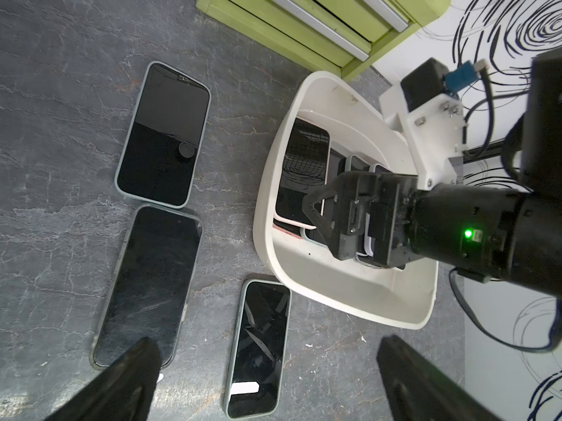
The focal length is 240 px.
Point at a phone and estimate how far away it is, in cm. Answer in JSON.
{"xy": [161, 149], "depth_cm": 26.4}
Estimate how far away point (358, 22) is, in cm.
33.9
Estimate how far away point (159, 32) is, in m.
0.283
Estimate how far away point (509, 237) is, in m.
0.135
